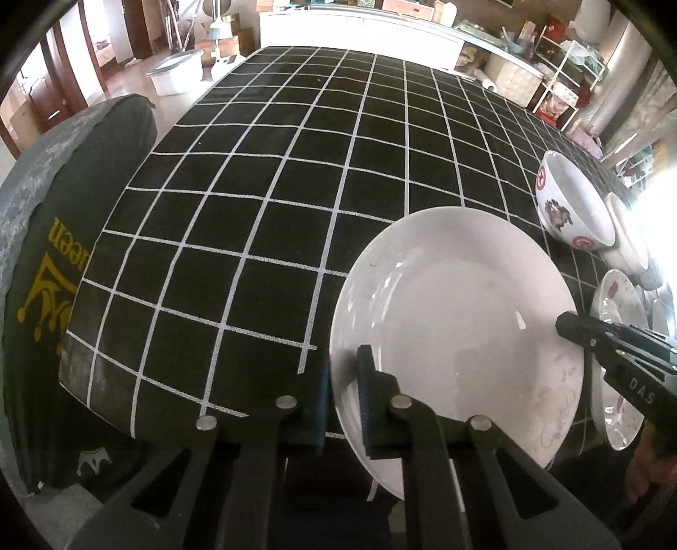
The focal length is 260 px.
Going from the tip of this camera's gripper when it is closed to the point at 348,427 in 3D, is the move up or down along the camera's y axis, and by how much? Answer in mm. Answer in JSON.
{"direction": "down", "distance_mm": 31}

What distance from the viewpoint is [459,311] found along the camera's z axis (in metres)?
0.153

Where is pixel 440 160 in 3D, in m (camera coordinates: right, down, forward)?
(0.094, -0.117, 0.217)

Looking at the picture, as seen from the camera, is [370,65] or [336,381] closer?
[336,381]

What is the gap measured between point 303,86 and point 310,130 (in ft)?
0.351

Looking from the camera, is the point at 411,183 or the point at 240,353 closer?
the point at 240,353

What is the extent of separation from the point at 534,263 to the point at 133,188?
1.139ft

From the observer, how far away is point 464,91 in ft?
1.024

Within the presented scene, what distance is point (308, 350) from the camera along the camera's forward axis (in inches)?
5.60

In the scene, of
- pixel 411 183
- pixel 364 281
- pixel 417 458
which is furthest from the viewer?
pixel 411 183

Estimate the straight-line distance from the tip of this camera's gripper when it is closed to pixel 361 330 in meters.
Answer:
0.014

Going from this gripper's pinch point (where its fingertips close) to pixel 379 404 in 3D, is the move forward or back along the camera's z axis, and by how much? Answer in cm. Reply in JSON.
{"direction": "back", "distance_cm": 5.2}

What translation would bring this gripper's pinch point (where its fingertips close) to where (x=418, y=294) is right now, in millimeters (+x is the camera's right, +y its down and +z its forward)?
(46, -28, 21)

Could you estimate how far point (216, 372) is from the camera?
13.0cm

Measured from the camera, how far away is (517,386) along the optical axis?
0.139m

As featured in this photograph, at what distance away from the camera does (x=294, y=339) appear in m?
0.143

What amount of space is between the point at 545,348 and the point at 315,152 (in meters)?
0.244

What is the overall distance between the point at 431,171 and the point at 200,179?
7.90 inches

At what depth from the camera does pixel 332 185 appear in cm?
18.8

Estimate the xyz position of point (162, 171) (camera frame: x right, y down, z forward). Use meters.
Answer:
(-0.167, -0.104, 0.181)

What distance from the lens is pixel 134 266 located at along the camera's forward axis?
146 millimetres

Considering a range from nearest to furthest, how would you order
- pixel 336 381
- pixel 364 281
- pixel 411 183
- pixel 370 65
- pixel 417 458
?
pixel 417 458 < pixel 336 381 < pixel 364 281 < pixel 411 183 < pixel 370 65

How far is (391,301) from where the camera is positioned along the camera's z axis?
14.6 centimetres

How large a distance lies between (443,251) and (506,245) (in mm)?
52

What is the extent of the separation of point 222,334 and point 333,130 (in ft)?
0.658

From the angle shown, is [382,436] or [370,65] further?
[370,65]

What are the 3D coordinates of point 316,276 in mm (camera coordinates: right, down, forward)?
(-16, -4, 159)
